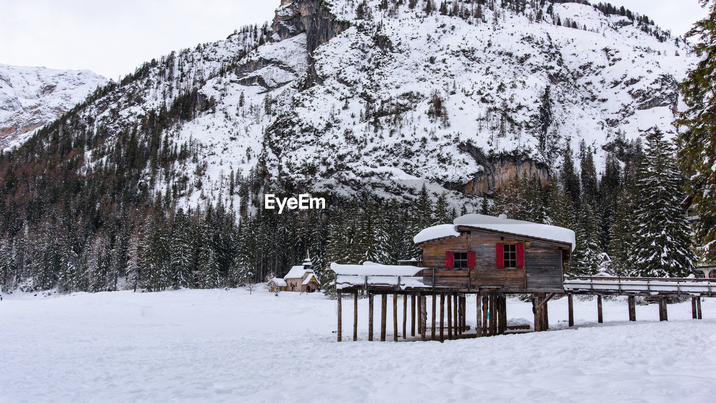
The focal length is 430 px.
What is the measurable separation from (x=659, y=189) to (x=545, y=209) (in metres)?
18.0

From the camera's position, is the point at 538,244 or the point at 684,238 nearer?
the point at 538,244

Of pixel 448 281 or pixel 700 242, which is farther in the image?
pixel 448 281

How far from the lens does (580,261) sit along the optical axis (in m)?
46.6

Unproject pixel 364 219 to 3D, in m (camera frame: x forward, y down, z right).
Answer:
(65.56, 2.67, 1.06)

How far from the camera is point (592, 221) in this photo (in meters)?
54.6

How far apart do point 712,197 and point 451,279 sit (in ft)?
43.6

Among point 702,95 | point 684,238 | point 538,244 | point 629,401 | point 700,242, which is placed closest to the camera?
point 629,401

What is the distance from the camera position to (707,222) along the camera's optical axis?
16.9 meters

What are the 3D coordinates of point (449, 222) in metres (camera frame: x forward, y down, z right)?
(66.62, 3.22, 14.06)

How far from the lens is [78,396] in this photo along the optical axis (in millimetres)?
13953

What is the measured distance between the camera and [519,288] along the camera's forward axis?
25.2 metres

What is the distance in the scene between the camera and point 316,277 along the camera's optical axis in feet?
246

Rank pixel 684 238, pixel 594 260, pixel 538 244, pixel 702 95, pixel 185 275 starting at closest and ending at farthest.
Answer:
pixel 702 95
pixel 538 244
pixel 684 238
pixel 594 260
pixel 185 275

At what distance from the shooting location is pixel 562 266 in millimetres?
25688

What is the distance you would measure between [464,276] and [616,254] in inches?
1131

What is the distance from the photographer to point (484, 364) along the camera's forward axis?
1588cm

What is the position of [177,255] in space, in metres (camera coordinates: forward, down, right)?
(76.00, 9.47, -31.73)

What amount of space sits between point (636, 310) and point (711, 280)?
9327 mm

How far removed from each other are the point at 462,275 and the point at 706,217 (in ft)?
39.7

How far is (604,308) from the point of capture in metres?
37.1

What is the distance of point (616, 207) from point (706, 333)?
54739 millimetres

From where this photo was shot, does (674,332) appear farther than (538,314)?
No
